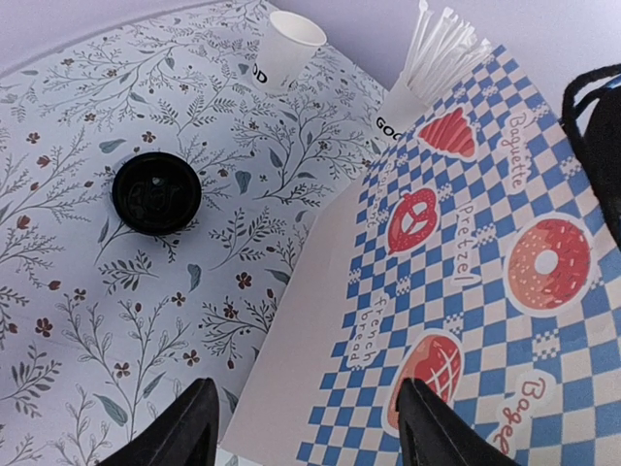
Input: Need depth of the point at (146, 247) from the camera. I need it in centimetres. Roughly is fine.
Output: 29 centimetres
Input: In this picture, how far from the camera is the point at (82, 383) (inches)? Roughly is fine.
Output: 8 inches
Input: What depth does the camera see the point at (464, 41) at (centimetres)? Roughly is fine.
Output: 42 centimetres
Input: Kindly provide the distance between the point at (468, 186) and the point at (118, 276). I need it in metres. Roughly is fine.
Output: 0.29 metres
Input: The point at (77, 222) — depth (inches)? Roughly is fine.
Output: 10 inches
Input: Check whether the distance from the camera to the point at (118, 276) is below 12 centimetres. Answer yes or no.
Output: no
